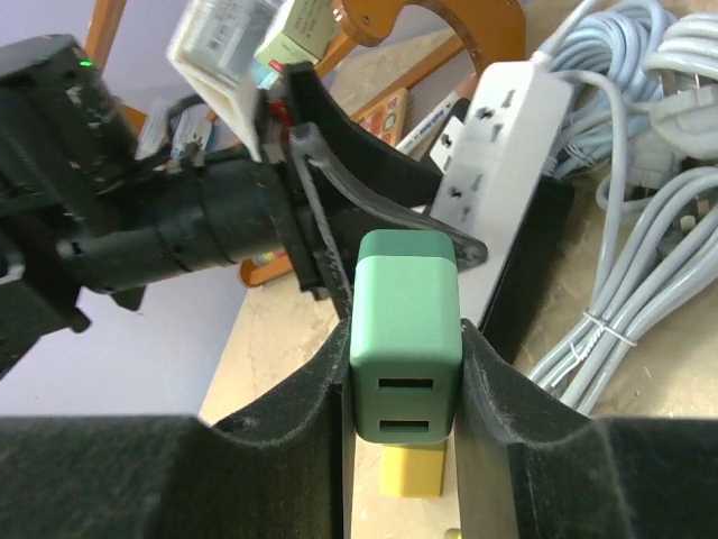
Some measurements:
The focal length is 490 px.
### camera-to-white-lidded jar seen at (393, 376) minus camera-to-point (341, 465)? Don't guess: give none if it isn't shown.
none

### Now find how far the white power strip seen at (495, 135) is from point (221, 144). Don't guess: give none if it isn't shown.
40.9 cm

